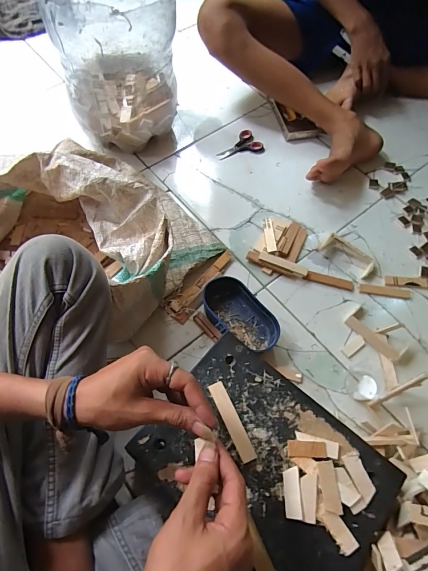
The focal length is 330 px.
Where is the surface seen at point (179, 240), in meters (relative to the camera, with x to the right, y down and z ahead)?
(-0.071, -0.090, 0.667)

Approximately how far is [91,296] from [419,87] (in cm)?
95.7

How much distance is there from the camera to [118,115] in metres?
0.71

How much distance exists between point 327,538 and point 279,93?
83.8cm

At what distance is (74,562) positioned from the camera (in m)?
0.39

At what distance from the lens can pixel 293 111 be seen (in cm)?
82.7

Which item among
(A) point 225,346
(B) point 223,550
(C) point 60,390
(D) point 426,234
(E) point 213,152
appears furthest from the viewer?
(E) point 213,152

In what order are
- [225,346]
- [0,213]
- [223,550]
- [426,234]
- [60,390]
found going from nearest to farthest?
1. [223,550]
2. [60,390]
3. [225,346]
4. [0,213]
5. [426,234]

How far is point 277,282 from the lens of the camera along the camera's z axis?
0.67 metres

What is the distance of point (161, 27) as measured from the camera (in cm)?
60.8

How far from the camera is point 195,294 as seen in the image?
2.081ft

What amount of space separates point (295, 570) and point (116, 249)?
477 mm

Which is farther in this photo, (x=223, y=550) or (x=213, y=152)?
(x=213, y=152)

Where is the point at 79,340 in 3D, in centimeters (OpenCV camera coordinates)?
(-17.2, 7.0, 41.4)

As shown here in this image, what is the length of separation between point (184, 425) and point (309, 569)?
8.81 inches

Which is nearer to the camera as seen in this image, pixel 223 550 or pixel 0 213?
pixel 223 550

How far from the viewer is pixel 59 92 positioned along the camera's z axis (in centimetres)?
89.4

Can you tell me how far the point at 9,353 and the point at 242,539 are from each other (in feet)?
1.04

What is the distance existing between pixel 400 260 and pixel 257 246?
29.2 cm

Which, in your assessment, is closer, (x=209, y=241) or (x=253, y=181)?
(x=209, y=241)

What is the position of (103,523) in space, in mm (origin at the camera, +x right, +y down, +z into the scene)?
(-146, 312, 424)

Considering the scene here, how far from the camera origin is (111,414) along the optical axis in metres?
0.30

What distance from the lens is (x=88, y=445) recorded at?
16.08 inches
